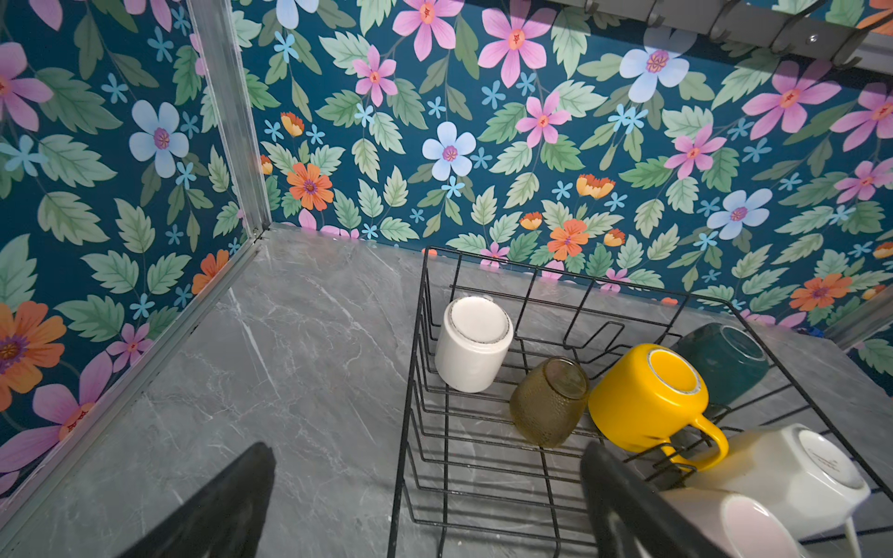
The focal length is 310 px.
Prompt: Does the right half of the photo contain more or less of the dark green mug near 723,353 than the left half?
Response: more

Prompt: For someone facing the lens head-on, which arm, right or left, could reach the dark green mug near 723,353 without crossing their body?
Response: left

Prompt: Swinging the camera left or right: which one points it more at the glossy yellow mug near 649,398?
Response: right

